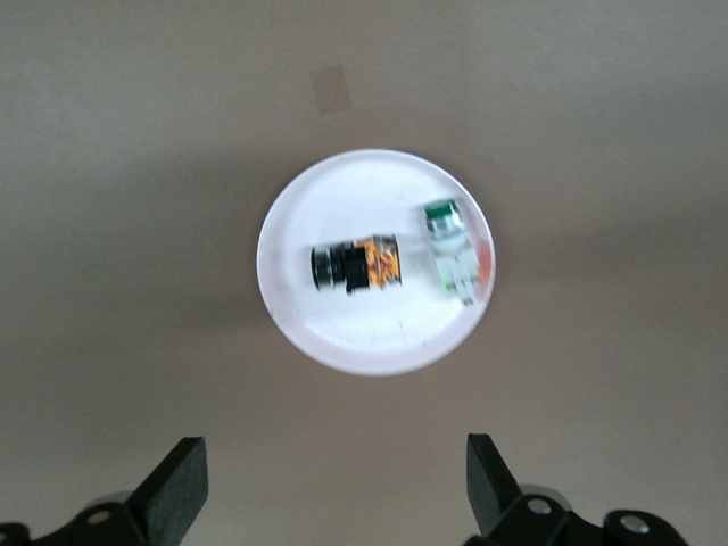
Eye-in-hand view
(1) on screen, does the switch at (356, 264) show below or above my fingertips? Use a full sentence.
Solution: In the image, the switch at (356, 264) is above the fingertips.
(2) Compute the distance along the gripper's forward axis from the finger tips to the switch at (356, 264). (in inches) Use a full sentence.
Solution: Depth-wise, along the approach, the switch at (356, 264) lies in front of the fingers by 6.7 in.
